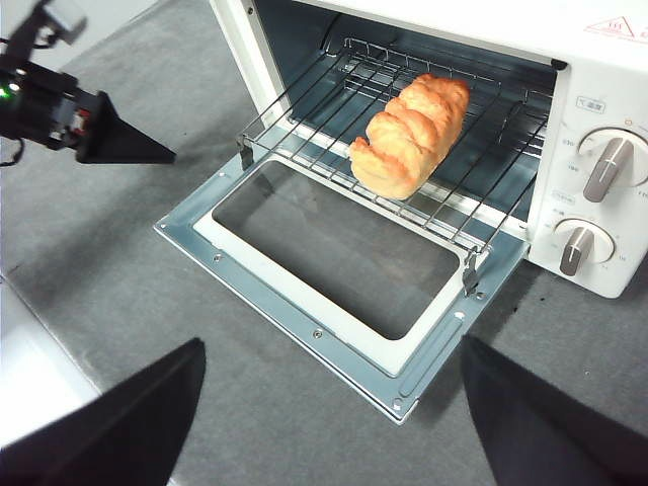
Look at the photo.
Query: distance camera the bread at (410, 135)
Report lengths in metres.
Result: Roughly 0.324 m
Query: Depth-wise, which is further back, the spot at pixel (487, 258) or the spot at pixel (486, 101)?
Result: The spot at pixel (486, 101)
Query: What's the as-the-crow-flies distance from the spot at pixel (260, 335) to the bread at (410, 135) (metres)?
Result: Roughly 0.214 m
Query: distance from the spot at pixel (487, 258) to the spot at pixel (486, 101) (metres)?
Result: Roughly 0.159 m
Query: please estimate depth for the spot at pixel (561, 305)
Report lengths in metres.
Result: Roughly 0.357 m
